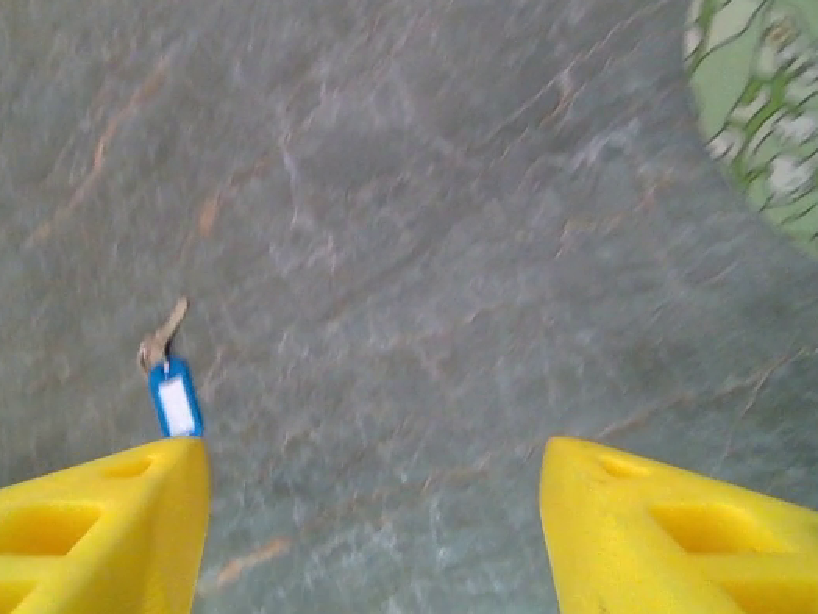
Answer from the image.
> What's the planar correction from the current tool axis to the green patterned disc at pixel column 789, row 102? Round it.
right: 13 cm; up: 3 cm
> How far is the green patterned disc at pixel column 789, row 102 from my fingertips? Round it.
18 cm
